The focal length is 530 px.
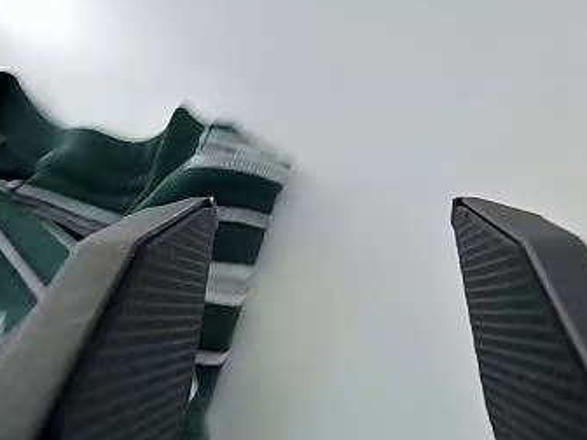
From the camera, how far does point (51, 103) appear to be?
0.253 meters

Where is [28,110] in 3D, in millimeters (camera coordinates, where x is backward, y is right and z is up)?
(-250, -119, 50)

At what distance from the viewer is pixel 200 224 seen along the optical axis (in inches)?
3.71

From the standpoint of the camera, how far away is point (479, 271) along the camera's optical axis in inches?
3.37

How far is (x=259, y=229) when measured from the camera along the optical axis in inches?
6.47

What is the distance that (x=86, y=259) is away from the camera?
75 mm

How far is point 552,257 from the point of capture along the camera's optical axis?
66 mm

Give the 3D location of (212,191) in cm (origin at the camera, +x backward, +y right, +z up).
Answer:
(-15.8, -2.4, 0.9)

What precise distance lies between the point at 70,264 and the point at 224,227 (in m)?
0.085

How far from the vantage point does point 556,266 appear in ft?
0.211

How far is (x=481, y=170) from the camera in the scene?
0.142 meters

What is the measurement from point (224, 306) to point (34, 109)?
15.3 centimetres

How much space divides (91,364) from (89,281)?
0.041 ft

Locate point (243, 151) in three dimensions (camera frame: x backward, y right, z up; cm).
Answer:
(-16.4, -1.5, 2.1)

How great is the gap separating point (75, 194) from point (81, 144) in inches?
0.75

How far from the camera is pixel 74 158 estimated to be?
8.02 inches
